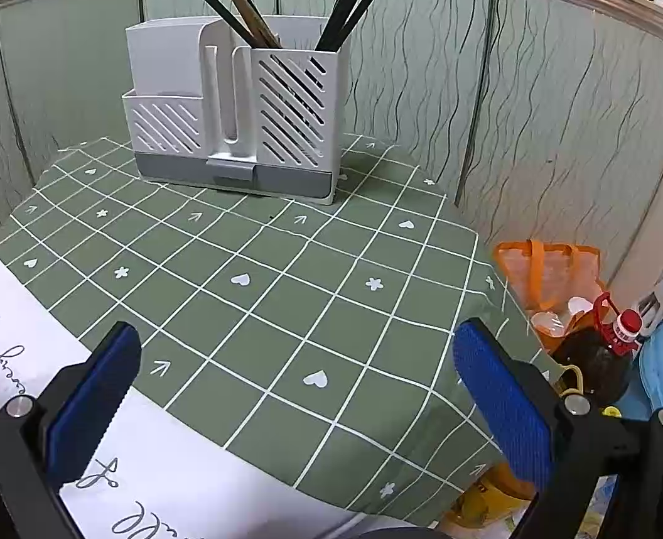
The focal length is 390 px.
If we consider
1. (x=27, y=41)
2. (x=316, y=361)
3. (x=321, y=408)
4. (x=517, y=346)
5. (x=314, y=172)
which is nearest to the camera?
(x=321, y=408)

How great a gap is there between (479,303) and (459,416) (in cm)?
9.4

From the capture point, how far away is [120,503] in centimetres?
16.9

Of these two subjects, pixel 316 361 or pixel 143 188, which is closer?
pixel 316 361

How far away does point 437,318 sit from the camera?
29.4 centimetres

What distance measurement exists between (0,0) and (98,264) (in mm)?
731

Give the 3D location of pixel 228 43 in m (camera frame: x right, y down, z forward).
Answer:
(-0.095, -0.214, 0.313)

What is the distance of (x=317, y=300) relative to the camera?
1.005 feet

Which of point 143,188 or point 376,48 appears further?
point 376,48

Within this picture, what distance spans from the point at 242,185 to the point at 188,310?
0.558 ft

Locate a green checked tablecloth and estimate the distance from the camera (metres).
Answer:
(273,271), 0.325 metres

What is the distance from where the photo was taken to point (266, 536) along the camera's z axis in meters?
0.184

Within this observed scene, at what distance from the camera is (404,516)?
0.865 feet

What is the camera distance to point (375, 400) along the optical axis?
245mm

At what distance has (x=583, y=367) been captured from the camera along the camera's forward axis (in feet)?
1.624

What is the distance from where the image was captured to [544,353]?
0.308 m

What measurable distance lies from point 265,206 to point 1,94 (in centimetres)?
73.1

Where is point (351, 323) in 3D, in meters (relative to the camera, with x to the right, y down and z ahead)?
(0.015, 0.041, 0.292)
